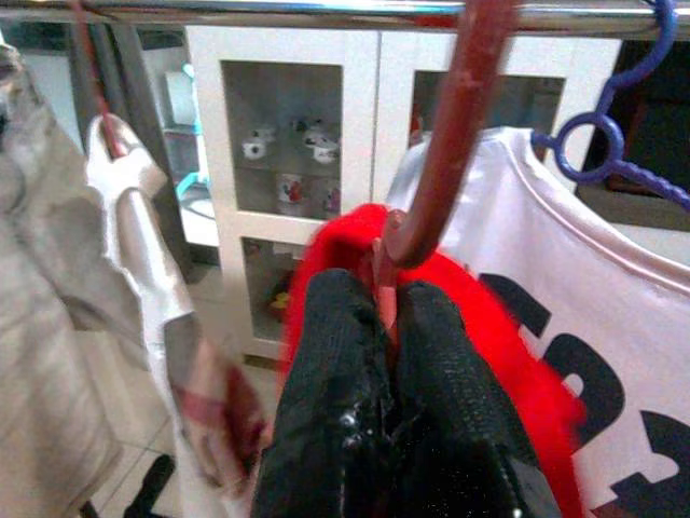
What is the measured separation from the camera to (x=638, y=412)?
288mm

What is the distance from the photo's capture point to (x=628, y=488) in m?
0.298

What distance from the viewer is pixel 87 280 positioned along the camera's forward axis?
51.2 cm

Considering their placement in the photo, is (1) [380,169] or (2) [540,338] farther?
(1) [380,169]

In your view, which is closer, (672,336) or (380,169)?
(672,336)

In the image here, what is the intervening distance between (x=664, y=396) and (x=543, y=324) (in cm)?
8.6

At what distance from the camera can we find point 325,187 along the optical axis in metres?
0.977

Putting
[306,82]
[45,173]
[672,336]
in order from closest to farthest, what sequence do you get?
[672,336] < [45,173] < [306,82]

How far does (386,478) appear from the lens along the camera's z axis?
5.8cm

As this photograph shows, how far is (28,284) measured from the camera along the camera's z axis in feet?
1.435

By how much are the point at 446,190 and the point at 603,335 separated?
294 millimetres

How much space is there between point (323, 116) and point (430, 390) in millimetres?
869

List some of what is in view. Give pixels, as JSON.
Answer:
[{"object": "purple hanger", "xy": [604, 140]}, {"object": "dark red hanger", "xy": [453, 119]}]

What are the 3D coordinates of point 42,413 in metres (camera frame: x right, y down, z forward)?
(-0.298, 0.160, 0.432)

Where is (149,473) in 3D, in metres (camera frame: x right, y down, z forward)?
(-0.429, 0.489, 0.963)

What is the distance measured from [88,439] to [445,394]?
53.6cm

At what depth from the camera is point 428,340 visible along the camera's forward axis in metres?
0.070

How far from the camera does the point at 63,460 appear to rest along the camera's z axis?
441mm
